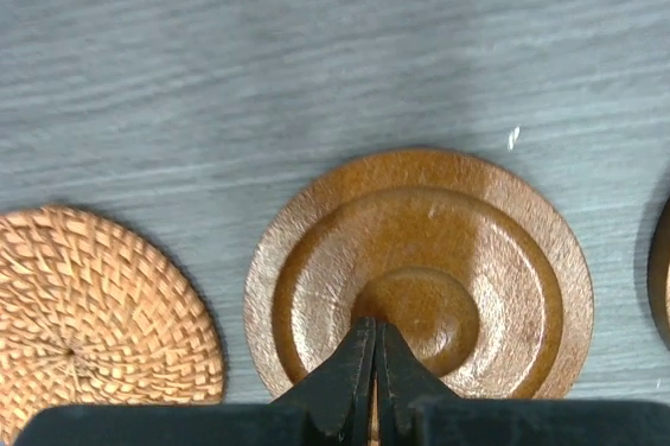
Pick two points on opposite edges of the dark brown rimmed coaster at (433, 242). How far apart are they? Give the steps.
True size ≈ 10.2 cm
Opposite edges: (249, 271), (589, 275)
Size in the image = √((589 - 249)² + (275 - 271)²) = 340 px
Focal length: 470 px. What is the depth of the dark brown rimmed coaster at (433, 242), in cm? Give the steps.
Depth = focal length · true size / size in the image = 470 · 10.2 / 340 = 14.1 cm
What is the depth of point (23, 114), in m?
0.140
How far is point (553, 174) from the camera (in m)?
0.138
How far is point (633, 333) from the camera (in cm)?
15.4
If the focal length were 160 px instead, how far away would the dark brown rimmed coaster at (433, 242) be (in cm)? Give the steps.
Depth = focal length · true size / size in the image = 160 · 10.2 / 340 = 4.8 cm
